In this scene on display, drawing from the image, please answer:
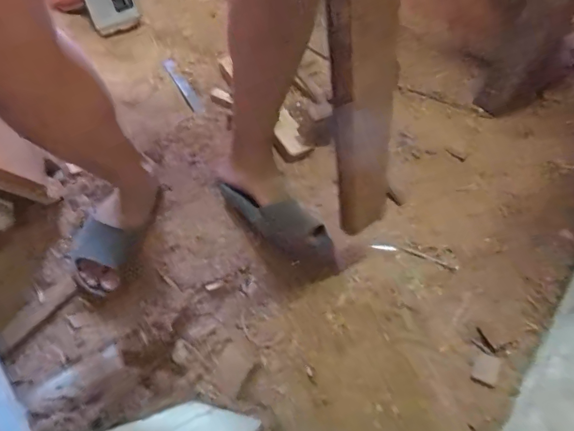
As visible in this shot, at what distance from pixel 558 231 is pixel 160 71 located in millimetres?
908

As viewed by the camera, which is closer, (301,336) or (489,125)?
(301,336)

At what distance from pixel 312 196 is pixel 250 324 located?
0.290m

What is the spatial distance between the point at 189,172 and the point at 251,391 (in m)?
0.447

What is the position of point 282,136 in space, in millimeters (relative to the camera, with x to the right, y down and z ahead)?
(-11, -175, 863)

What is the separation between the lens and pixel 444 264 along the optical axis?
28.85 inches

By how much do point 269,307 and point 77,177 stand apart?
0.475m

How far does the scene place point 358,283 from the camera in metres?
0.705

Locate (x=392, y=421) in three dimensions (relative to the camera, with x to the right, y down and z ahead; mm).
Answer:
(164, 321, 618)

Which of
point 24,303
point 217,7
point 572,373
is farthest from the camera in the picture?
point 217,7

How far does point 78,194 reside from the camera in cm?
74.5

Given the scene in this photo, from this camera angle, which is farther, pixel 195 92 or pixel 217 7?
pixel 217 7

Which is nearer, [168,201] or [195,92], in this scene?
[168,201]

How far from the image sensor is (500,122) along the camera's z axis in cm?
91.1

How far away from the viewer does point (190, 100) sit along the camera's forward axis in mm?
897

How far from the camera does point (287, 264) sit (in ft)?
2.365

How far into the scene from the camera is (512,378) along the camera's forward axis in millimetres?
639

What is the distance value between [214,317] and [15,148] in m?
0.468

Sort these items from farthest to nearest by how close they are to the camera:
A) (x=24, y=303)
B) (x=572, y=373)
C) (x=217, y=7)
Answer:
(x=217, y=7), (x=24, y=303), (x=572, y=373)

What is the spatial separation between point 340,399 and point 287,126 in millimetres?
554

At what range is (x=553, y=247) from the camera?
753 millimetres

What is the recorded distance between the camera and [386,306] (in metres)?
0.697

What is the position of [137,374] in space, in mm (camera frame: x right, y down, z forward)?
(-248, 263, 629)
